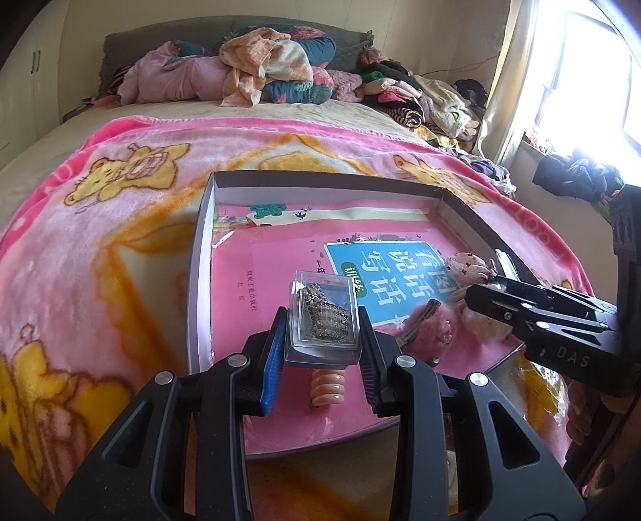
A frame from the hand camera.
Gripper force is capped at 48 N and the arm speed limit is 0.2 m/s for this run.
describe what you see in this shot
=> A black gripper holds a small clear plastic case over a shallow box with pink contents on a bed with a pink cartoon-print blanket, with piles of clothes and fabric behind.
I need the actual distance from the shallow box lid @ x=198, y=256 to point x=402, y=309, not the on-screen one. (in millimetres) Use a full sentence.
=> Measured in 3D, the distance from the shallow box lid @ x=198, y=256 to point x=402, y=309 is 145 mm.
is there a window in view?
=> Yes, at the upper right
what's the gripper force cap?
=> The gripper force is capped at 48 N.
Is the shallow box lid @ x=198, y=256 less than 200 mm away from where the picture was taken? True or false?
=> true
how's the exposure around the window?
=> Overexposed, washed out to white
